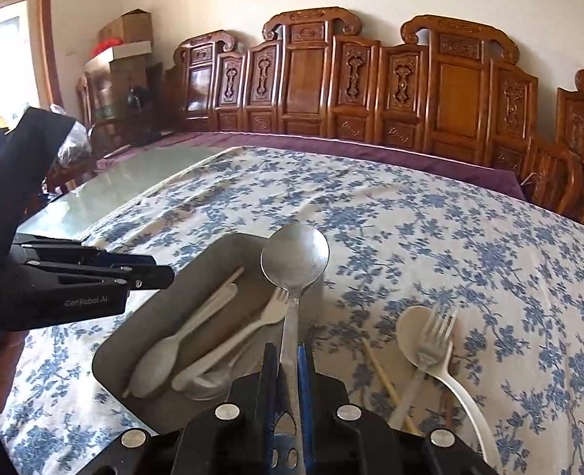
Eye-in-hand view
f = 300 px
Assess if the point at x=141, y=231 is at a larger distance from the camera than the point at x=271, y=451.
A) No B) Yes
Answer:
B)
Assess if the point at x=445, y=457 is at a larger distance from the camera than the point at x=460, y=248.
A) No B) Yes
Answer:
A)
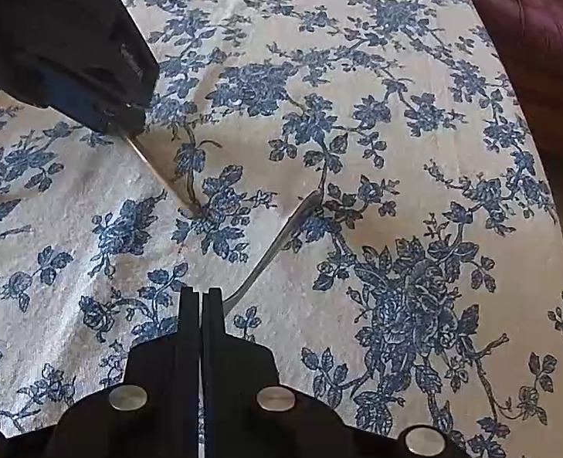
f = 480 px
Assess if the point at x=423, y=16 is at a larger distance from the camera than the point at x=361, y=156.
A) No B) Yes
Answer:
B)
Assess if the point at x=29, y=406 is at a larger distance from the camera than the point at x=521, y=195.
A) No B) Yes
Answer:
A)
